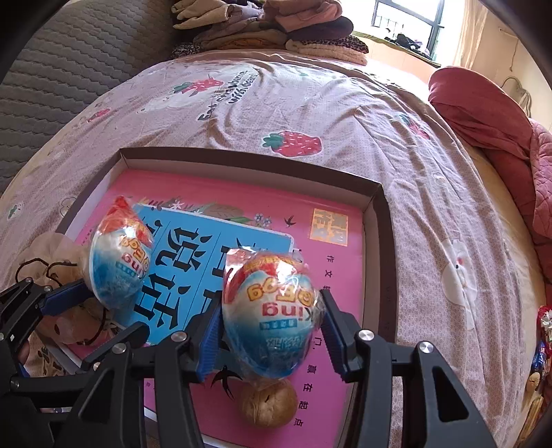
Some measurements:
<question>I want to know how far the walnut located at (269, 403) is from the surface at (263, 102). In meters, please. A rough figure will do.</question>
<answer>approx. 0.38 meters</answer>
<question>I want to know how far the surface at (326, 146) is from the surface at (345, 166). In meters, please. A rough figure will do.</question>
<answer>approx. 0.04 meters</answer>
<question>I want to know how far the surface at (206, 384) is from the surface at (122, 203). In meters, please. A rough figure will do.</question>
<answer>approx. 0.14 meters</answer>
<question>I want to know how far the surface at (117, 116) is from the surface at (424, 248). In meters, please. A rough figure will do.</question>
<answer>approx. 0.55 meters</answer>
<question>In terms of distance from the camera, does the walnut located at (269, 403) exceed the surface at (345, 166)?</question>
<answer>no</answer>
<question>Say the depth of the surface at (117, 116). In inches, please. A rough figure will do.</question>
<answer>approx. 11 inches</answer>
